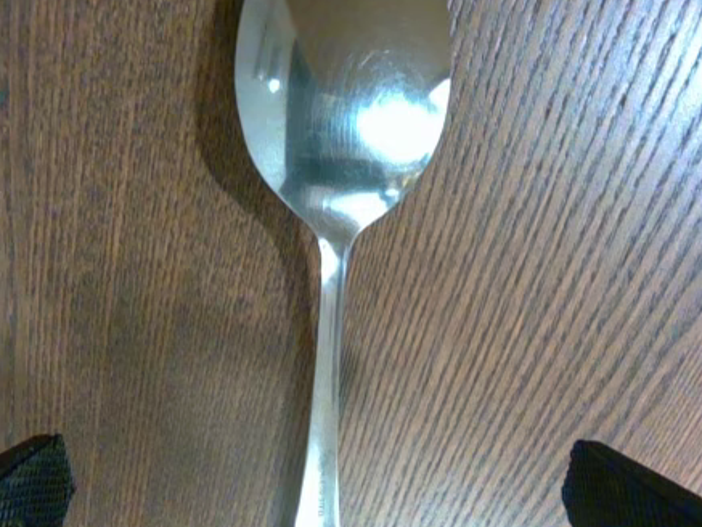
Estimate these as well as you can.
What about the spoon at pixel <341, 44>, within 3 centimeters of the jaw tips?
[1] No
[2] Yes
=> 1
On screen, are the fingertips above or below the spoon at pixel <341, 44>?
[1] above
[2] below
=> 2
